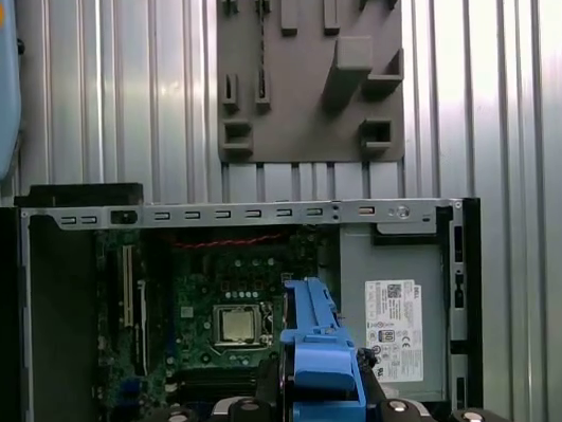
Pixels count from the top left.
The camera is separated from the fixture plate at pixel <311, 71> by 461 mm.
In terms of distance to the camera, between the disk at pixel <313, 340> and the open case at pixel <4, 324> the larger belongs to the open case.
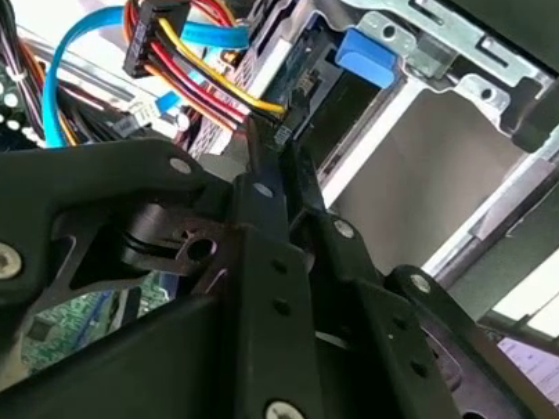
The camera is separated from the spot at <365, 32> by 153 mm.
In terms of distance to the camera, between the spot at <460, 57> and the spot at <480, 379> the larger belongs to the spot at <460, 57>.
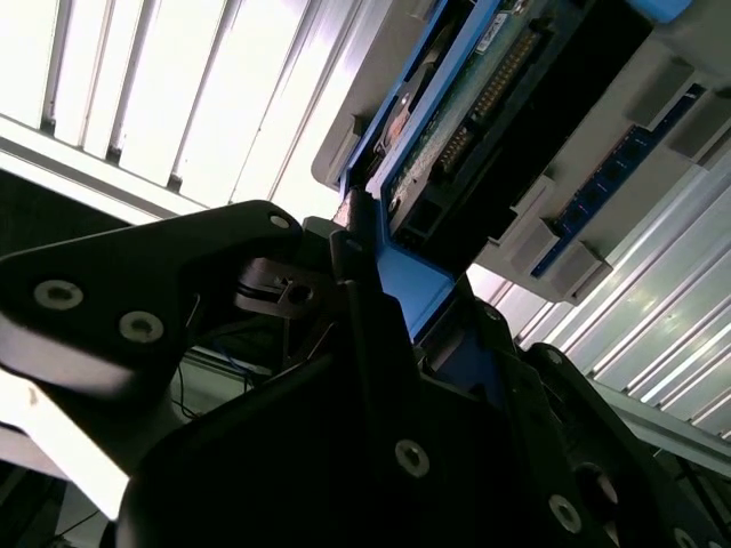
The camera is separated from the disk at pixel <457, 103> by 125 mm.
In terms of distance to the camera, between the spot at <51, 66> and the spot at <147, 327> the larger belongs to the spot at <51, 66>.
